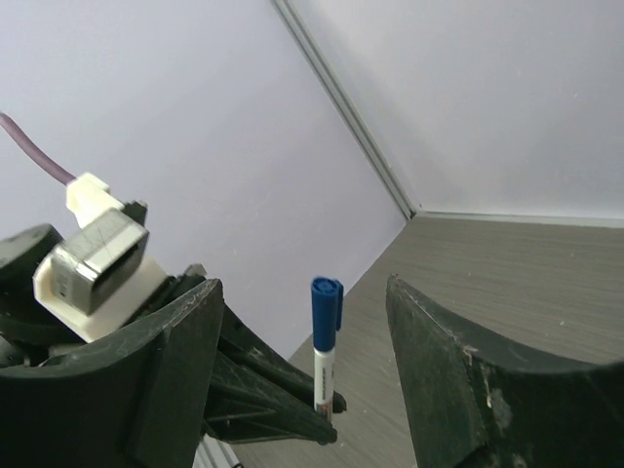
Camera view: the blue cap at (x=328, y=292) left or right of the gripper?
From what I can see, right.
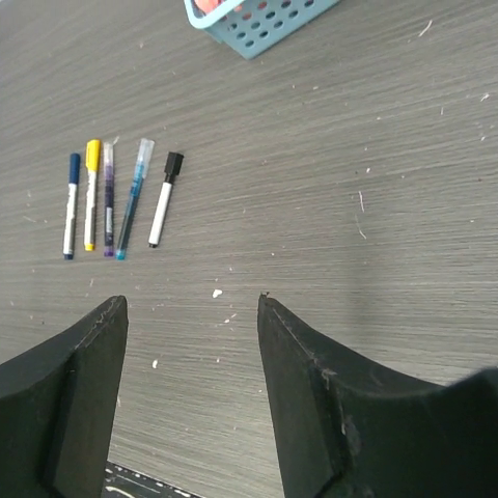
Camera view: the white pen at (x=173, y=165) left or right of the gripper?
From what I can see, left.
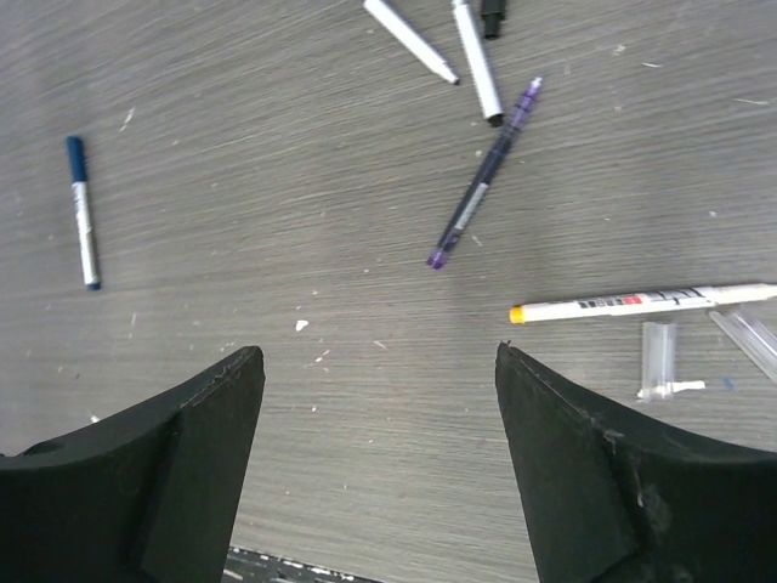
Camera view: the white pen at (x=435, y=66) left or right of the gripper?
From what I can see, right.
